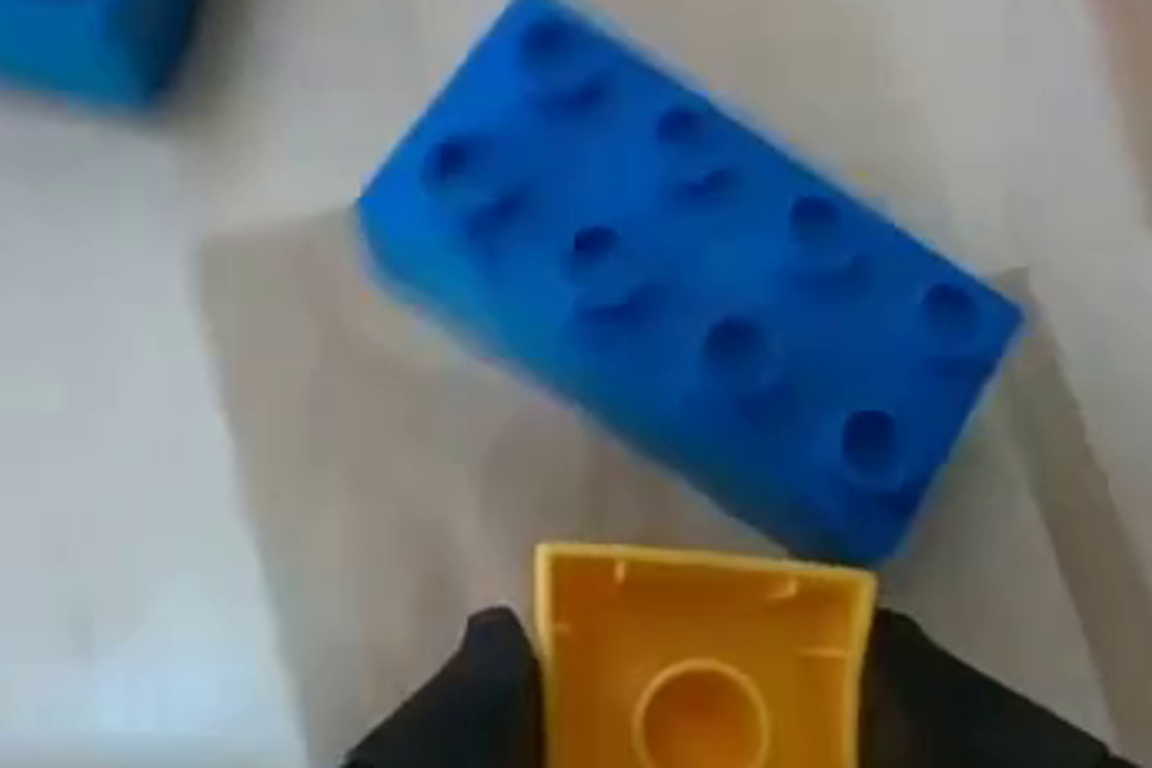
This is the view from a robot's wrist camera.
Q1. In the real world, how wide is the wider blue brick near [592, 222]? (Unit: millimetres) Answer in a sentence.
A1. The real width of the wider blue brick near [592, 222] is roughly 32 millimeters.

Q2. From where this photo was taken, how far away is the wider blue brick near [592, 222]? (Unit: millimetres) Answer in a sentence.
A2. The camera's distance to the wider blue brick near [592, 222] comes out to 104 millimeters.

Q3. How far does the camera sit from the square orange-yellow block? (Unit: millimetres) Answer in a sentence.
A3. In camera coordinates, the square orange-yellow block has a depth of 101 millimeters.

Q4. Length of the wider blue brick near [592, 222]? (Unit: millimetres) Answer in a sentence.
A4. The longest visible dimension of the wider blue brick near [592, 222] is 60 millimeters.

